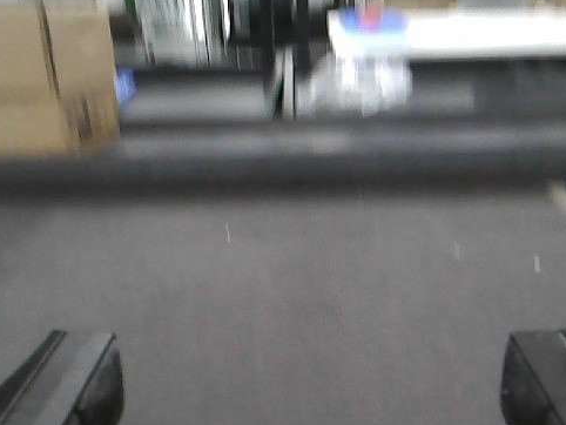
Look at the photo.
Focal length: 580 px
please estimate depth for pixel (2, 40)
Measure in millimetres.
The depth is 843 mm.

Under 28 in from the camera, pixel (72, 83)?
No

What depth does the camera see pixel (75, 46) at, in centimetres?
It's 96.4 cm away.

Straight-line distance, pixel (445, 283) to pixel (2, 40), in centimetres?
Around 69.0 cm.

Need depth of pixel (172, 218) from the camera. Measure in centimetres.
Somewhere near 82.8 cm.

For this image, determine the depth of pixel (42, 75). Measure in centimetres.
Estimated at 87.0 cm.

